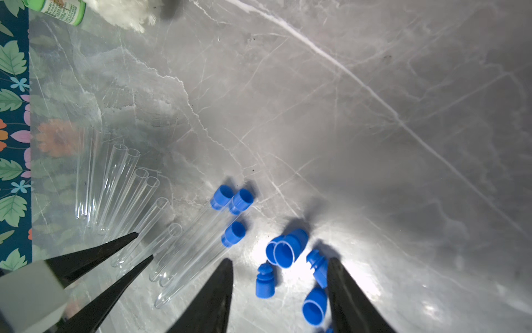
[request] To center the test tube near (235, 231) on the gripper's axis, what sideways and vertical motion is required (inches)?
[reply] 1.4 inches to the left; 1.3 inches down
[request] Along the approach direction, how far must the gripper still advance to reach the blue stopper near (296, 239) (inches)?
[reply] 1.1 inches
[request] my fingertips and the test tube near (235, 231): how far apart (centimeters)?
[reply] 7.4 centimeters
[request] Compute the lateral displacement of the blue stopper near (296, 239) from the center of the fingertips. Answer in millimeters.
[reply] 14 millimeters to the right
